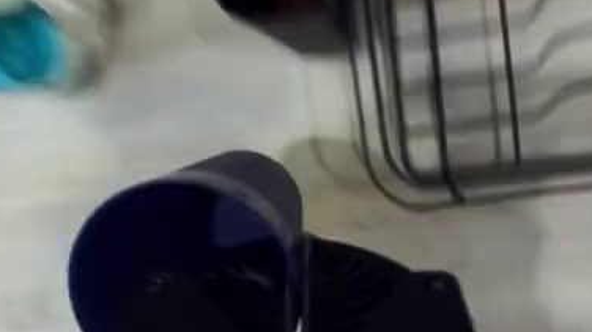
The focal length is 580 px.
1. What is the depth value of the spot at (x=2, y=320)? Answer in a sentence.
Looking through the camera, the spot at (x=2, y=320) is about 42.6 cm away.
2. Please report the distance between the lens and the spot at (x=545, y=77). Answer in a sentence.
The distance from the camera to the spot at (x=545, y=77) is 35.7 cm.
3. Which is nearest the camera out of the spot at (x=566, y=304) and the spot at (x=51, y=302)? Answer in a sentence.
When the spot at (x=566, y=304) and the spot at (x=51, y=302) are compared by distance to the camera, the closer is the spot at (x=566, y=304).
